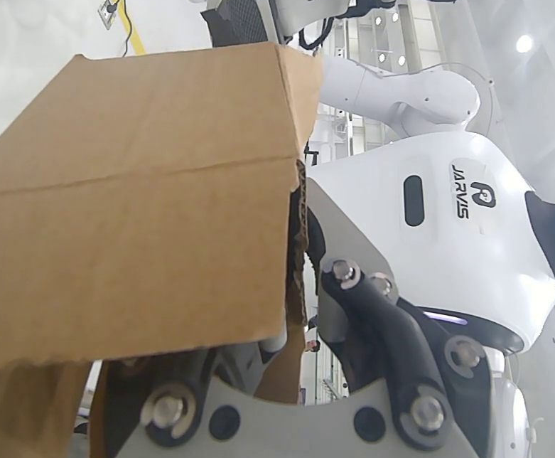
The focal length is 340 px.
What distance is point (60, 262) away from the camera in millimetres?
71

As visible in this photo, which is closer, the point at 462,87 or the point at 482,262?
the point at 482,262

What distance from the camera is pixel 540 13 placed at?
325.9cm

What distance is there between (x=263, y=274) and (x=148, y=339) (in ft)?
0.073

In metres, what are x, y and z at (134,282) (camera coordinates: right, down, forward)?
(-0.027, 0.010, 0.067)

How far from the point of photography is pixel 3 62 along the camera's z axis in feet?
1.037

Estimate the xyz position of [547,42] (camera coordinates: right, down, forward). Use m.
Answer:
(2.981, -2.029, 3.220)

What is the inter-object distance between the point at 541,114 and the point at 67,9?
4484 millimetres

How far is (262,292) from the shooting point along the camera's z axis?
0.208 ft

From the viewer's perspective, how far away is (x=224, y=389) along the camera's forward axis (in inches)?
2.63

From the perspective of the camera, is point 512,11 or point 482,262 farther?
point 512,11

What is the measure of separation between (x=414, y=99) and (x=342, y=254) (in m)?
0.527

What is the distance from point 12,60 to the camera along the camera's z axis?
0.326m

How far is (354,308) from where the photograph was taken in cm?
8.3

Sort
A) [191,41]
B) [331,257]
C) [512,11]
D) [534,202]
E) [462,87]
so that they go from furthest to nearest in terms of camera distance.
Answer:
[512,11] → [191,41] → [462,87] → [534,202] → [331,257]

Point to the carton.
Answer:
(115, 201)

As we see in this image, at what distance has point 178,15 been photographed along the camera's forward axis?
2.364 m

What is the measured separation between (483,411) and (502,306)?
380 millimetres
